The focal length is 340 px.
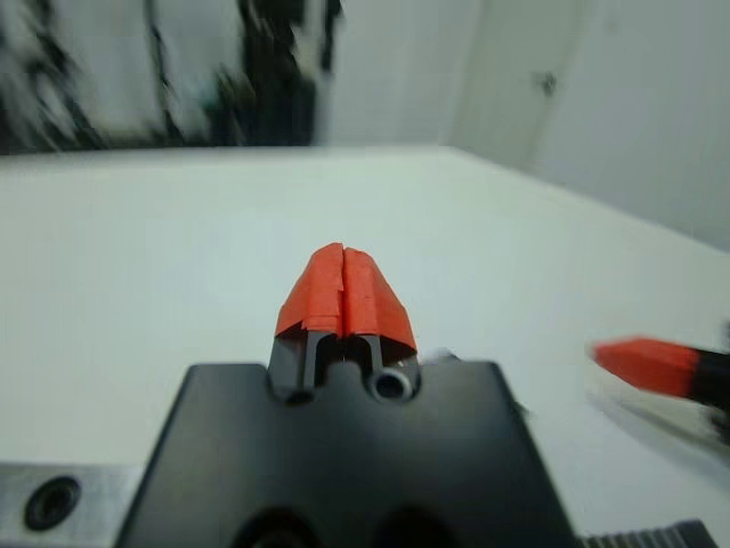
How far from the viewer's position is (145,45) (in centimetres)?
306.5

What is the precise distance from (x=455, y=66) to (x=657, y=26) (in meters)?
2.155

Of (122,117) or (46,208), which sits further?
(122,117)

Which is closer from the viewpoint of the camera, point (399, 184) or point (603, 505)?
point (603, 505)

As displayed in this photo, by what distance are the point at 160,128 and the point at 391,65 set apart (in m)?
2.406

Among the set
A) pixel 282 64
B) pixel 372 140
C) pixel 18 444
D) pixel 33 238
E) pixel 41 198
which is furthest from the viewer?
pixel 372 140

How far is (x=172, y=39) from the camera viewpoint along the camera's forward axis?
3132 mm

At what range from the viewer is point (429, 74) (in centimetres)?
357.4

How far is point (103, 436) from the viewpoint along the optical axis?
17.6 cm

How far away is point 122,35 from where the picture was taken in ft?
9.721

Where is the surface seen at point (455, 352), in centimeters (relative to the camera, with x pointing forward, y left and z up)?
(26.4, -8.5, -4.9)

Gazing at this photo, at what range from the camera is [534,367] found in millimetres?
260

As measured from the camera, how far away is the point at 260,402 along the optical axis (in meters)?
0.054

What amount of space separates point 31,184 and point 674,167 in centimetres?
259.3

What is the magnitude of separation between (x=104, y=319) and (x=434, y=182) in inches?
25.17

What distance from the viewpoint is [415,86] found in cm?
357.6

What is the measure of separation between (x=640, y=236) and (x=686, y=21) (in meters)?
2.084

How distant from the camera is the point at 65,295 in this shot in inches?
10.49

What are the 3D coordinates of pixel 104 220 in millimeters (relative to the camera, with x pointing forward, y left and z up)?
(382, 268, 75)

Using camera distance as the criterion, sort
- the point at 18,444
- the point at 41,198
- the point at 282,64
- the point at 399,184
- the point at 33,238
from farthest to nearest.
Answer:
1. the point at 282,64
2. the point at 399,184
3. the point at 41,198
4. the point at 33,238
5. the point at 18,444

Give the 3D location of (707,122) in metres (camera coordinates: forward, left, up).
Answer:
(1.598, -1.779, 0.811)

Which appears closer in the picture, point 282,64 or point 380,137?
point 282,64

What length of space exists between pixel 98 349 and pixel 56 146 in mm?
3656
